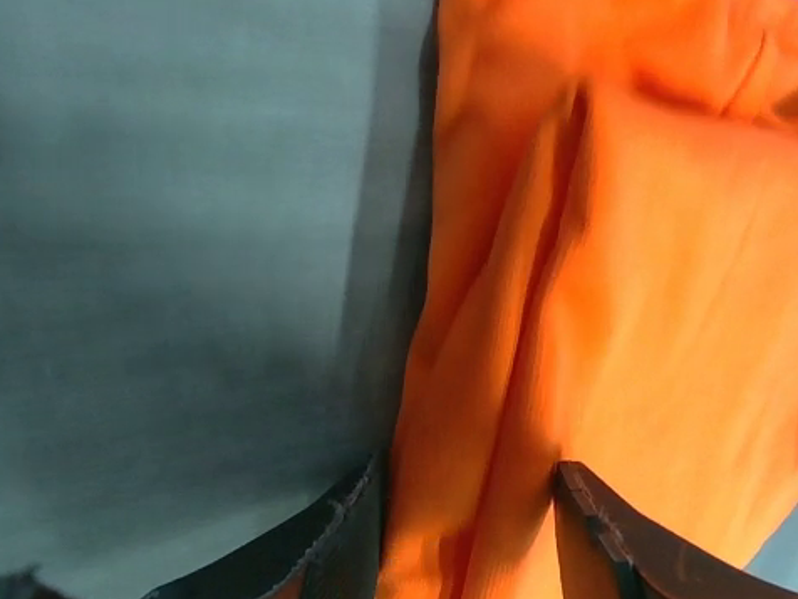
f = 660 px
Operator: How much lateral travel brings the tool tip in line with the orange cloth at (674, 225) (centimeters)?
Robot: 4.9 cm to the right
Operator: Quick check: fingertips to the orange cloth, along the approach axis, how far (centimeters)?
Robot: about 5.0 cm
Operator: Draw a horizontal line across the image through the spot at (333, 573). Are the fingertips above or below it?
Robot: above
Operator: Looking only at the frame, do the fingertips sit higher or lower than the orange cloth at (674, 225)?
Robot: lower
